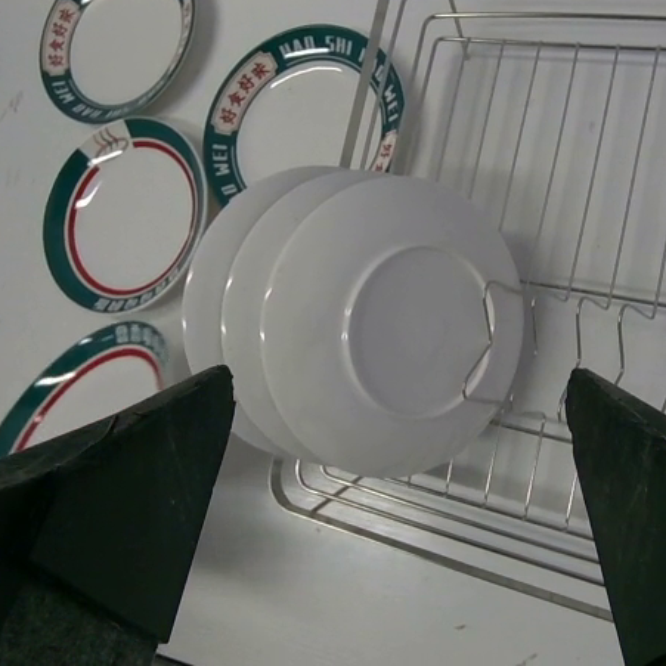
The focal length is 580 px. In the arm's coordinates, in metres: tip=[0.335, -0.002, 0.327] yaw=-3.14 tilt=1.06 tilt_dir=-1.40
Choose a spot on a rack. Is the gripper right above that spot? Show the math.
Rack: at (660, 141)
Where the gripper would land: (534, 395)
Offset right in the image ≈ 0.101 m
Offset up in the image ≈ 0.189 m
Image right, in the arm's axes = (cos(yaw), sin(yaw)) = (cos(-3.14), sin(-3.14)) = (-1.000, -0.002)
Image up, in the arm's axes = (-sin(yaw), cos(yaw)) = (0.002, -1.000)
Move = offset right × image right + offset up × image up = 0.101 × (-1.000, -0.002) + 0.189 × (0.002, -1.000) = (-0.101, -0.189) m
New position = tip + move = (0.335, -0.002) + (-0.101, -0.189) = (0.234, -0.191) m
Distance to move = √((-0.101)² + (-0.189)²) = 0.214 m
Lined up (within 0.02 m)? 0.214 ≥ 0.02, so no
